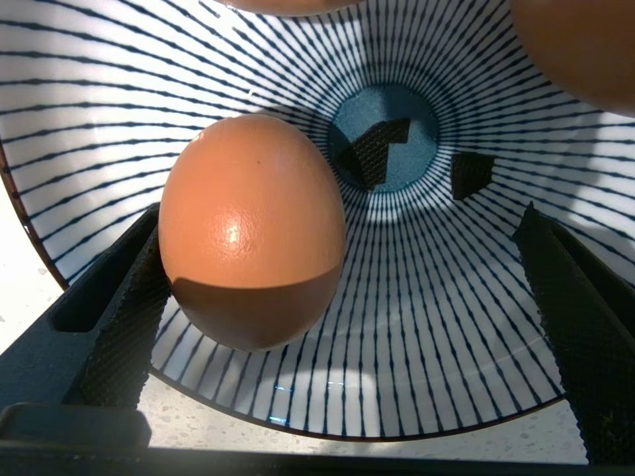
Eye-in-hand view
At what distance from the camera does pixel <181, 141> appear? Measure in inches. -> 4.6 inches
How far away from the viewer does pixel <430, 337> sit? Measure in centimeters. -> 14.2 centimeters
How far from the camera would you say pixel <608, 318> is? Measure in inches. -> 3.2 inches
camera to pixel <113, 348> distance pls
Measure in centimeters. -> 7.9 centimeters
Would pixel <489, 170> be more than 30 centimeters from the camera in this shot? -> No
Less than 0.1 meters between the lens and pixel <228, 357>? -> No
